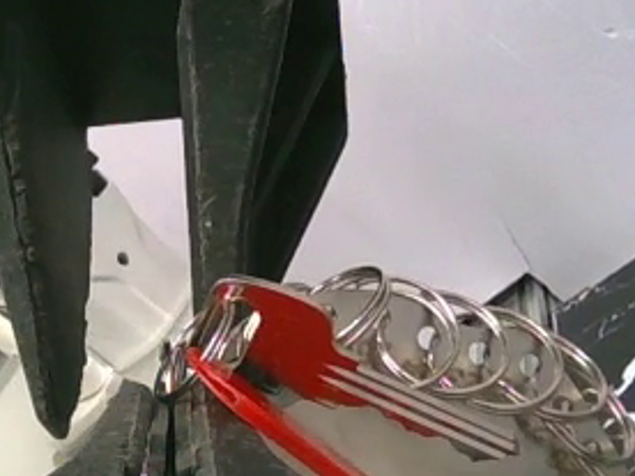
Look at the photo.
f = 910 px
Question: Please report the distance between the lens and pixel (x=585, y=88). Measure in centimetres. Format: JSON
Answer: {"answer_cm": 69}

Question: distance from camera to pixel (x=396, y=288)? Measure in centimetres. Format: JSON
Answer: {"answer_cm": 15}

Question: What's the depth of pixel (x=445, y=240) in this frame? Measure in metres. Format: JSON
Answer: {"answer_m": 0.77}

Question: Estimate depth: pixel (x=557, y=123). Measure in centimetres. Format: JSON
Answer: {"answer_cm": 70}

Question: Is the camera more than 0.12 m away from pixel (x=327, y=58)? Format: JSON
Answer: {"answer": true}

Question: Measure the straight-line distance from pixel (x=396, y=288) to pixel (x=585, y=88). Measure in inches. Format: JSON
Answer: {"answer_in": 23}

